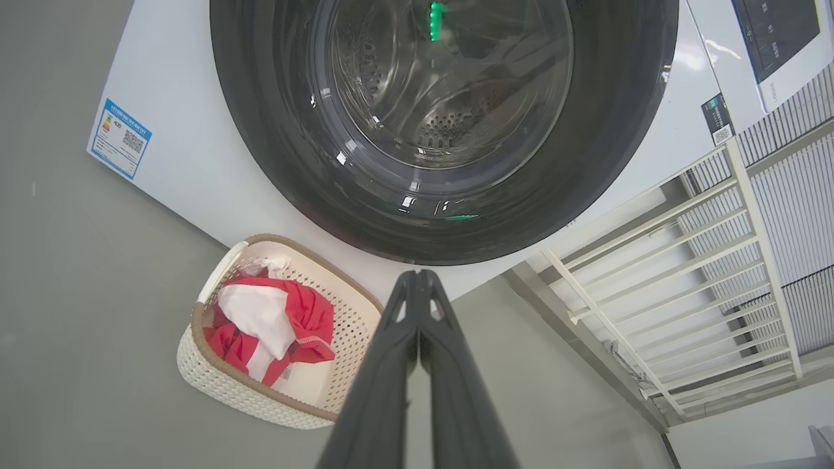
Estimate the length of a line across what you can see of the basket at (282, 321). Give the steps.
Real size ~ 25.8 cm
Edges: (243, 411), (313, 254)
Size in the image = sqrt((313 - 243)**2 + (411 - 254)**2) = 172 px
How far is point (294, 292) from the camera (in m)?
0.47
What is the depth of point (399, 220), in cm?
49.9
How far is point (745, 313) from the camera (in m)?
1.52
